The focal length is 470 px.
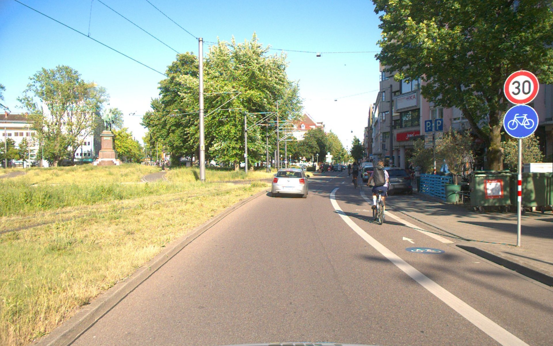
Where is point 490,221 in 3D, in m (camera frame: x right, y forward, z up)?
(5.96, 13.20, -1.39)

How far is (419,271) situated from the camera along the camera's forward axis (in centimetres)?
710

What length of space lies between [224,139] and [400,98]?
856 inches

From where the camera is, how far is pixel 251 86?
179 ft

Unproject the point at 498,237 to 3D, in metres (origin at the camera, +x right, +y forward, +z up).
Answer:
(4.90, 10.47, -1.44)

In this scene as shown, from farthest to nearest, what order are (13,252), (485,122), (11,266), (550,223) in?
(485,122) > (550,223) > (13,252) > (11,266)

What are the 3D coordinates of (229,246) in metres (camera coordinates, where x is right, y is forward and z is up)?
(-1.02, 9.09, -1.41)

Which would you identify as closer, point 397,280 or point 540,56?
point 397,280

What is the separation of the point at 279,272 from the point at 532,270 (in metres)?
3.84

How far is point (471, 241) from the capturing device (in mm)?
10000

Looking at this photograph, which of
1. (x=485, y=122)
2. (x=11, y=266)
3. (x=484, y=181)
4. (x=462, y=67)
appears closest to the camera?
(x=11, y=266)

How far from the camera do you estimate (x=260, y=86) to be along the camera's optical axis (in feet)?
178

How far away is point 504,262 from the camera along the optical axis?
7.88m

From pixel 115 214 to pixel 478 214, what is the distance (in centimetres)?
1125

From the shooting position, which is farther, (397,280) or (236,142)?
(236,142)

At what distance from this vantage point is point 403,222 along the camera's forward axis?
13.7 meters

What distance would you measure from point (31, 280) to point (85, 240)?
3.36 meters

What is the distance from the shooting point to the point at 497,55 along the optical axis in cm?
1597

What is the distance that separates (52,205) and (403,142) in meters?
45.8

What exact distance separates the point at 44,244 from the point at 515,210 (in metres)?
14.5

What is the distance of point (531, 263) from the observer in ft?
23.5

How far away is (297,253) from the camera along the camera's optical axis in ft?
27.2

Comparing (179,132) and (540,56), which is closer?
(540,56)
